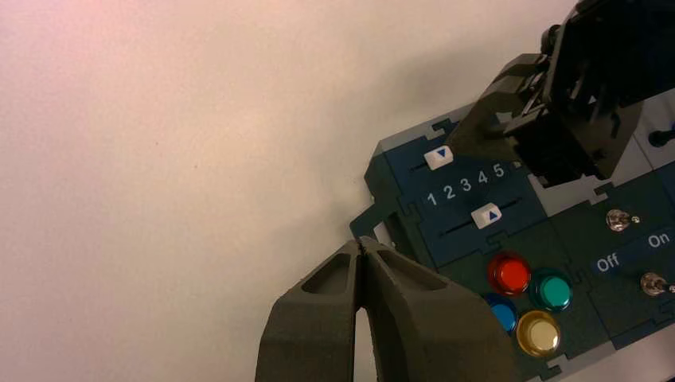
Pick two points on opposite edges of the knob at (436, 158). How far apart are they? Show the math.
True span ≈ 2.1 cm
Edges: (426, 163), (451, 152)
Apparent span = √((451 - 426)² + (163 - 152)²) = 27 px
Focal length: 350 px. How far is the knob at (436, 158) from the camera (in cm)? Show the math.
Depth = focal length × true span / apparent span = 350 × 2.1 / 27 = 27.2 cm
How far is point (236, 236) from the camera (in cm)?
35.0
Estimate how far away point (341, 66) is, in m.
0.381
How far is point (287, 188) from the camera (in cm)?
35.8
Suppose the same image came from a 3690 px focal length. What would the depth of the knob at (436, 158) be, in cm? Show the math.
Depth = focal length × true span / apparent span = 3690 × 2.1 / 27 = 287.0 cm
